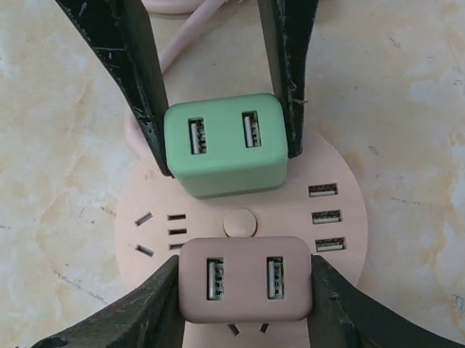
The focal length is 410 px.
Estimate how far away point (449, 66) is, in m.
0.217
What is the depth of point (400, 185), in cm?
20.9
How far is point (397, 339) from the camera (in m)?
0.075
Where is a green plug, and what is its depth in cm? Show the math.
Pixel: (224, 132)
Endpoints: (166, 153), (286, 139)
Size in the image = sqrt((286 - 166)^2 + (153 - 139)^2) = 121 px
Real size: about 3.9 cm
Depth = focal length * real size / size in the image = 410 * 3.9 / 121 = 13.2 cm
